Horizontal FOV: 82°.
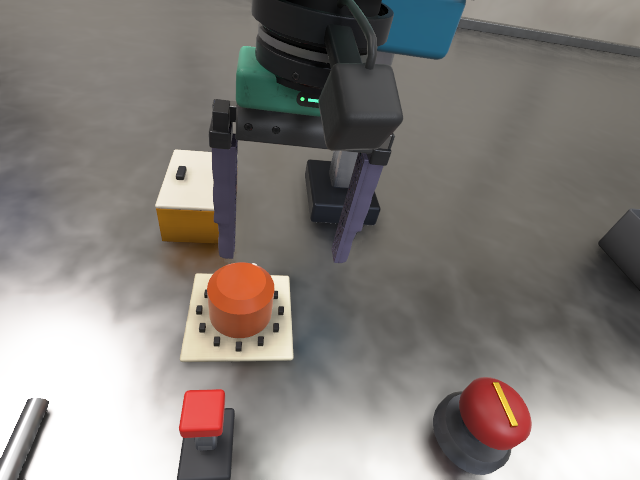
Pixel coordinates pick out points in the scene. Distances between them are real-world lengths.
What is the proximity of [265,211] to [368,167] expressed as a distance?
0.32m

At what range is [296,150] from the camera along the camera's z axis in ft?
2.21

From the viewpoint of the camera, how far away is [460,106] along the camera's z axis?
96.3 cm

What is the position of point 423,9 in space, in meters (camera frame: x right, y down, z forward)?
(0.092, -0.205, 0.328)

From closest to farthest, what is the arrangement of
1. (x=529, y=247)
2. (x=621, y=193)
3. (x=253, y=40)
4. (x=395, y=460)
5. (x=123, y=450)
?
(x=123, y=450), (x=395, y=460), (x=529, y=247), (x=621, y=193), (x=253, y=40)

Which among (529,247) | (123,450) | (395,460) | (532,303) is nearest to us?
(123,450)

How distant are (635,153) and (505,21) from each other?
2453 millimetres

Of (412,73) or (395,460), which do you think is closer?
(395,460)

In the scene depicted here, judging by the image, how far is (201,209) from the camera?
1.415ft

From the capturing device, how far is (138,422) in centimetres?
31.4

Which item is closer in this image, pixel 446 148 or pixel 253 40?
pixel 446 148

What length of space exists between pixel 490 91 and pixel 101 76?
1.01 metres

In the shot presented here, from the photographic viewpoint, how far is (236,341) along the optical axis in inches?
14.70

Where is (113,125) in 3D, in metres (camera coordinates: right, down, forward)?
(-0.357, -0.198, 0.637)

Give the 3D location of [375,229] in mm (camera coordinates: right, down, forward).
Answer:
(83, -16, 548)

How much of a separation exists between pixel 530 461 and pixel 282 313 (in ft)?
0.90

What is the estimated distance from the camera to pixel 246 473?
11.80 inches

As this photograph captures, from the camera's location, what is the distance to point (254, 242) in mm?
489

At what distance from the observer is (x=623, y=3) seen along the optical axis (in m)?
2.80

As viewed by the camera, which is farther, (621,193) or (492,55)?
(492,55)

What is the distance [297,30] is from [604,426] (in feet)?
1.54

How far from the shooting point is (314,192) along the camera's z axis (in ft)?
1.74

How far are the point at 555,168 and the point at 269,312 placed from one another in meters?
0.73
